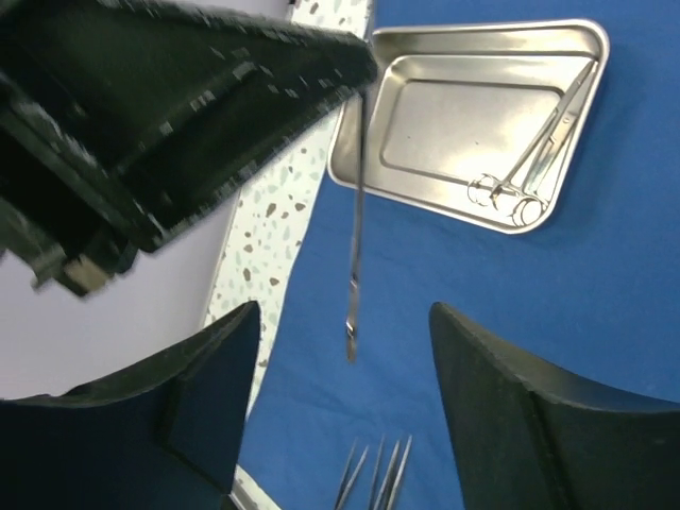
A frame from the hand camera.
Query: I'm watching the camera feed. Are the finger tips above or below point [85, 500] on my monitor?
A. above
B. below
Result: A
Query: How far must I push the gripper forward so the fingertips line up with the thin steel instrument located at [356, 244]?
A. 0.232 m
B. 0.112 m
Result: A
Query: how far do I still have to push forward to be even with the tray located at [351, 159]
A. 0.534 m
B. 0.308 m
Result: B
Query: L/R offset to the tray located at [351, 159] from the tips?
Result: right 0.004 m
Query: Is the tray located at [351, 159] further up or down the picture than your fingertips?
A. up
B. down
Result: A
